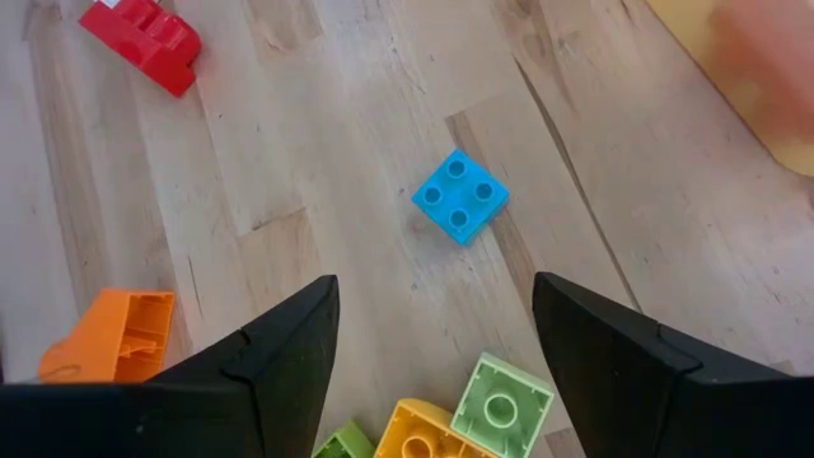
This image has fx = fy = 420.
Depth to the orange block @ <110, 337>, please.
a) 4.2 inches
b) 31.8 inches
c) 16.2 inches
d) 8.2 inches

d

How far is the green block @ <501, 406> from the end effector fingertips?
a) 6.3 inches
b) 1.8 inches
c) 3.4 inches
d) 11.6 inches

c

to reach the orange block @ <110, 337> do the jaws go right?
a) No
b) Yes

a

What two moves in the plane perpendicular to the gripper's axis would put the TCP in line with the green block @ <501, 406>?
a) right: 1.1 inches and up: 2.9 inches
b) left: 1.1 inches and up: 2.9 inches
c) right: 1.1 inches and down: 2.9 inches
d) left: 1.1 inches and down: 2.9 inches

c

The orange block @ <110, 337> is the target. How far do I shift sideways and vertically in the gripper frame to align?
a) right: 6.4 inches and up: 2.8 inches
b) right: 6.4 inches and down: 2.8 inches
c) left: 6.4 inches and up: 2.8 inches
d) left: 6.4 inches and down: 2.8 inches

d

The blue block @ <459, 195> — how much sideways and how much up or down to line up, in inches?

right: 0.5 inches and up: 0.2 inches

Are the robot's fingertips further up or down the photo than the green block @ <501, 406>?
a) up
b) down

a

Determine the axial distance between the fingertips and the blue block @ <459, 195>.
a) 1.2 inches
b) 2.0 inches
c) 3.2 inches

c

